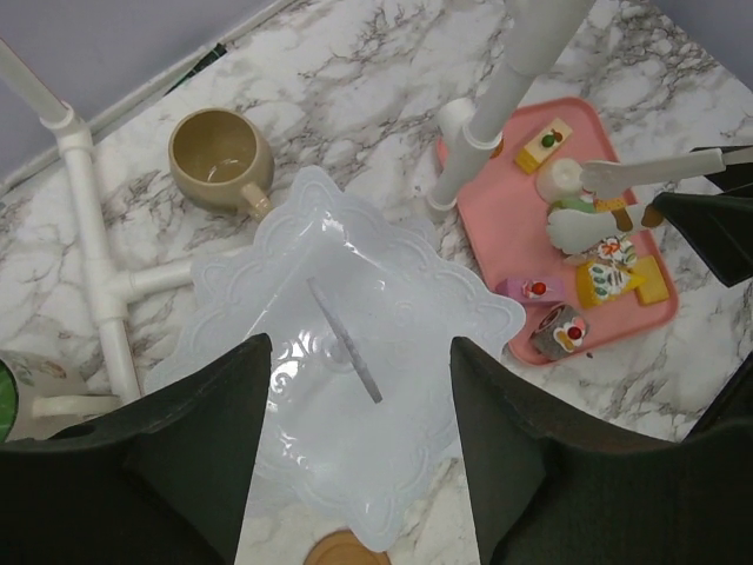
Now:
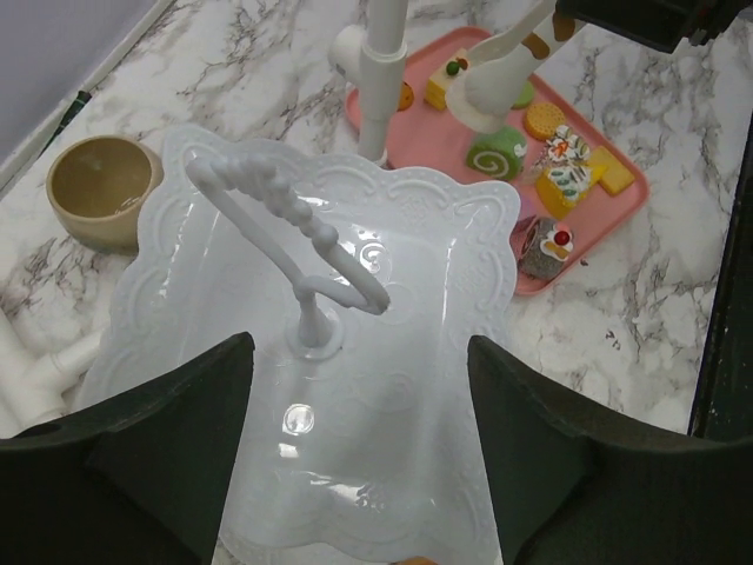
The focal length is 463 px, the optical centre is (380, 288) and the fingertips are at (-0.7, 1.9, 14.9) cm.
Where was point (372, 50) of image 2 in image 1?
[470, 134]
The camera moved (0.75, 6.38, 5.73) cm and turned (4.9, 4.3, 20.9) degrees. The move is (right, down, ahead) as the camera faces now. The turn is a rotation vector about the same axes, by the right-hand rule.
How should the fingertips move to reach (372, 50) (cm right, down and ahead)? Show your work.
In image 1: (470, 134)
Lens distortion: small
Without the rotation = (470, 134) rotated by (-4.9, -4.3, -20.9) degrees = (382, 162)
Shift in y = 162 - 50 = 112 px
Pixels from centre = 162 - 288 = -126 px
Depth = (focal length * move down - pixels from centre * move ahead) / shift = (463 * 6.38 - (-126) * 5.73) / 112 = (2953.94 - (-721.98)) / 112 = 3675.92 / 112 = 32.8 cm
Right of the camera = (x - centre x) * depth / focal length = (372 - 380) * 32.8 / 463 = -0.6 cm
Down from the camera = (y - centre y) * depth / focal length = (50 - 288) * 32.8 / 463 = -16.9 cm
From the fingertips = (right, down, depth) - fingertips = (-0.6, -16.9, 32.8) - (-0.7, 1.9, 14.9) = (0.1, -18.8, 17.9) cm
Between the fingers? no
